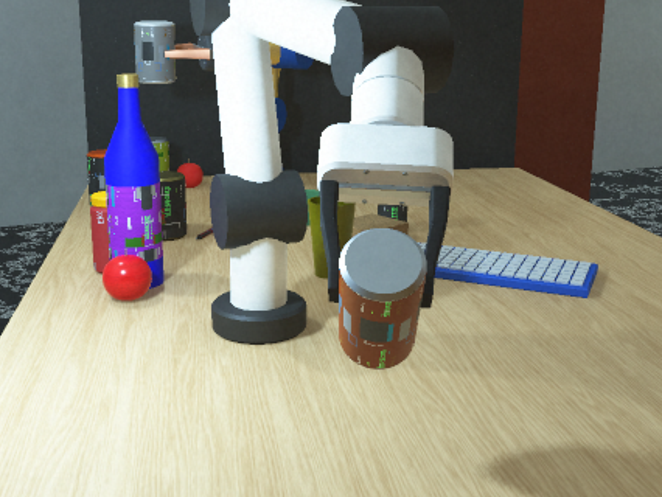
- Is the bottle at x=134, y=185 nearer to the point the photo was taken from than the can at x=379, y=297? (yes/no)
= No
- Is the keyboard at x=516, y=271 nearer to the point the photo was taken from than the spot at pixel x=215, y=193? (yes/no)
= No
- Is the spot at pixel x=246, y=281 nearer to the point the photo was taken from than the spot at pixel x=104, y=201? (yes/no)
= Yes
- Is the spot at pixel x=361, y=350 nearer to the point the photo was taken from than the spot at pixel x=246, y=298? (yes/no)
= Yes
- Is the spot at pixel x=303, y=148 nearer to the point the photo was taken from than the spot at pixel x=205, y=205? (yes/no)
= No
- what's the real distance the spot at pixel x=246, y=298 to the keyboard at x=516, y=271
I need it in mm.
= 440
